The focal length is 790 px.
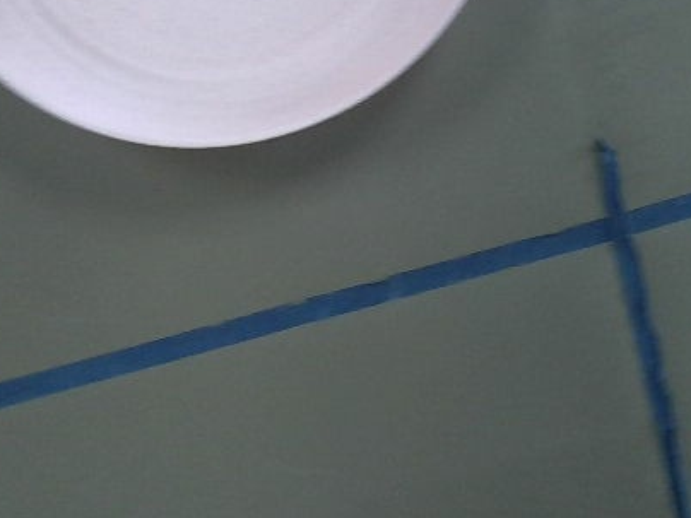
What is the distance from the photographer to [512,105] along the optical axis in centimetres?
32.0

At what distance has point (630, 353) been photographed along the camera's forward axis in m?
0.326

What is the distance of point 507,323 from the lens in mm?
322

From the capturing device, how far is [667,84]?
1.062 feet

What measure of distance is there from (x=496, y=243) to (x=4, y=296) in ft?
0.637

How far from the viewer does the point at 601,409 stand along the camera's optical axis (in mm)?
326

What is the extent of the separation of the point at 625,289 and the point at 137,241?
0.647ft

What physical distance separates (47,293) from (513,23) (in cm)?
21.5

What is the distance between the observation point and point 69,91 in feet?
0.965

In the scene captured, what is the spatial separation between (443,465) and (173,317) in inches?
4.82

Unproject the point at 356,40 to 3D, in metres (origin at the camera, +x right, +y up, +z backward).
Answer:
(0.004, 0.086, -0.307)

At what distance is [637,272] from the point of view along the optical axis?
0.325 metres

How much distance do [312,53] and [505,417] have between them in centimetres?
16.5

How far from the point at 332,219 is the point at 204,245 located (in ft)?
0.169

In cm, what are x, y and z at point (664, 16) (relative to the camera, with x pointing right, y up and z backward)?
(13.3, 10.1, -32.3)

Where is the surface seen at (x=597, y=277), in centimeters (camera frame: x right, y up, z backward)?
(10.3, -0.8, -32.4)

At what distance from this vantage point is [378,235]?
1.044ft

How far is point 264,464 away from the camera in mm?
318
